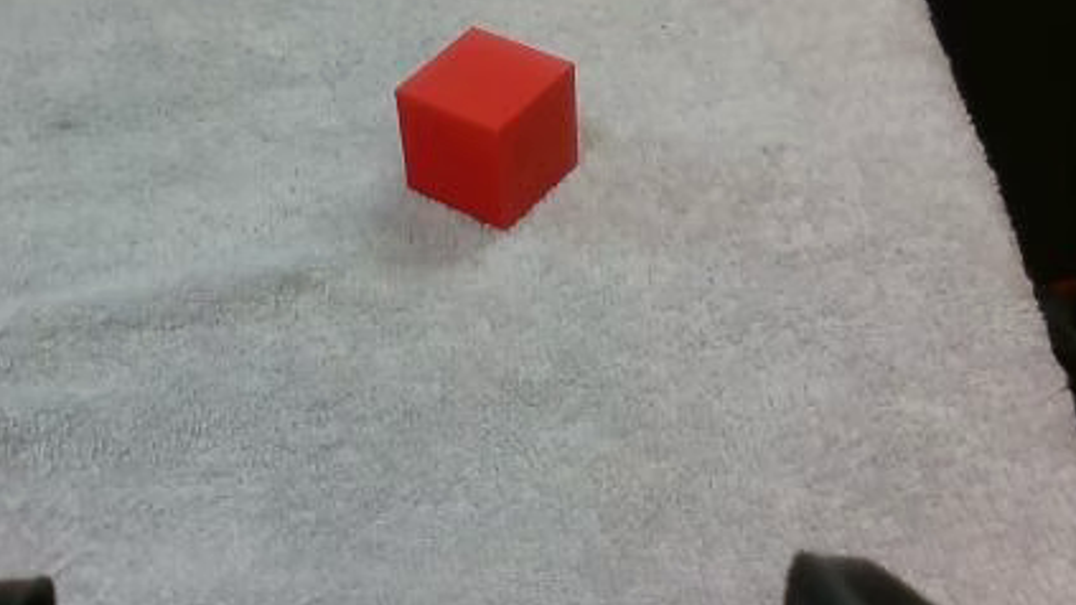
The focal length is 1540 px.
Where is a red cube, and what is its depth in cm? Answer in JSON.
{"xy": [487, 115], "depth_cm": 45.2}
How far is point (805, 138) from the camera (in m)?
0.486
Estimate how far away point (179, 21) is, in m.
0.578
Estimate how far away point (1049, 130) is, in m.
1.099
